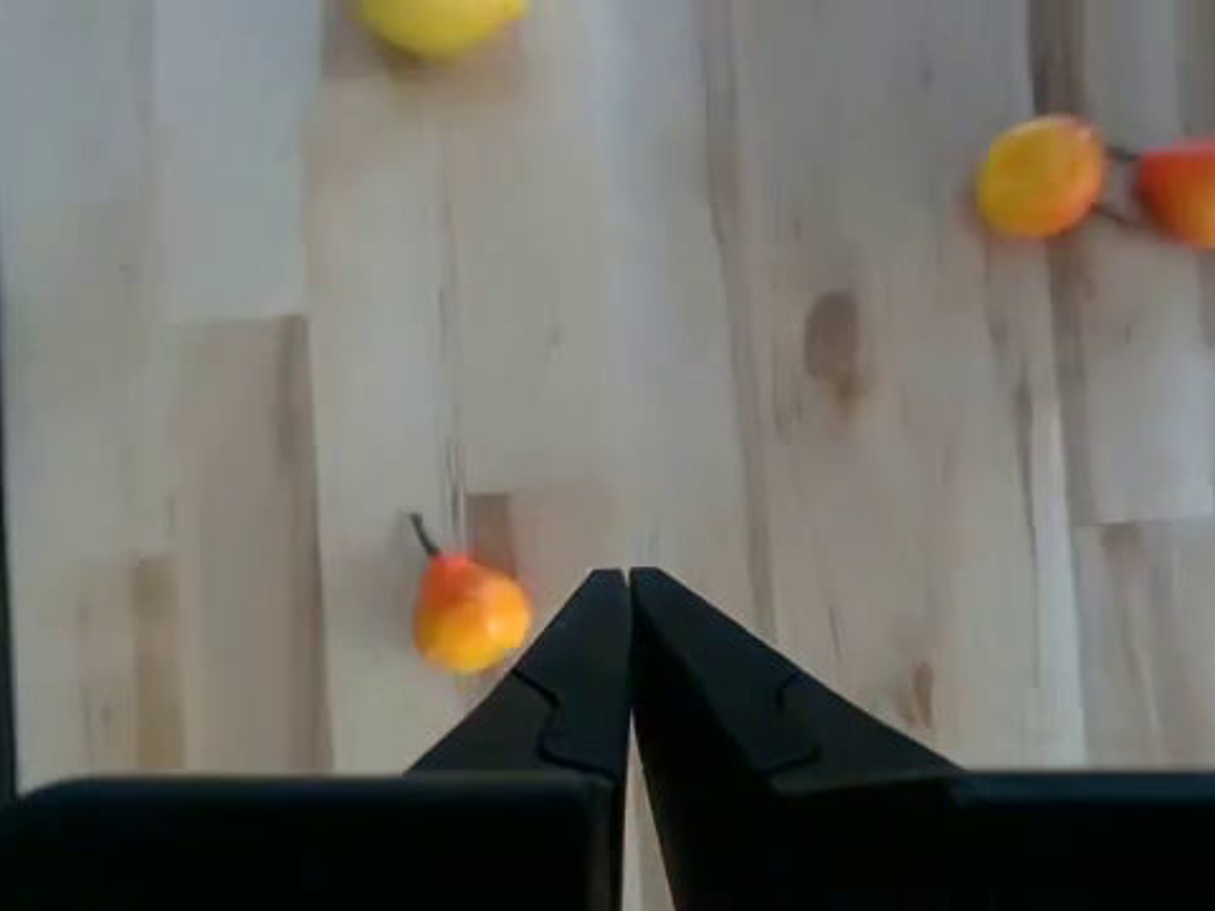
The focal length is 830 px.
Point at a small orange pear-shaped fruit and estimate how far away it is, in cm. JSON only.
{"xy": [474, 616], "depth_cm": 21.6}
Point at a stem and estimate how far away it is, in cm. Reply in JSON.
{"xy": [418, 520], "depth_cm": 24.1}
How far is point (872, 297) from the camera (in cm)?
24.2
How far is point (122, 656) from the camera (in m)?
0.24
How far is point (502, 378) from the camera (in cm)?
24.2
